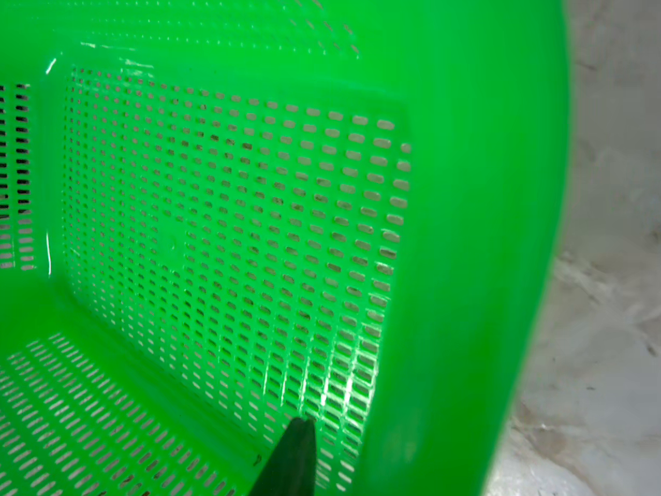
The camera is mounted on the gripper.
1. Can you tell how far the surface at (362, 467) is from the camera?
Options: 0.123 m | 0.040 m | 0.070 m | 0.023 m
0.070 m
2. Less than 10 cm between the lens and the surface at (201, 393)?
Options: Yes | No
No
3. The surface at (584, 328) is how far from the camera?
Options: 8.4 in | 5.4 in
5.4 in
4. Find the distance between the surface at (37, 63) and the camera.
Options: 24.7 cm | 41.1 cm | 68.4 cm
24.7 cm
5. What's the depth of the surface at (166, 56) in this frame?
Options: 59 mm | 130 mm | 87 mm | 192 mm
192 mm
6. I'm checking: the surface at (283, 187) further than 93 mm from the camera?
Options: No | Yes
Yes
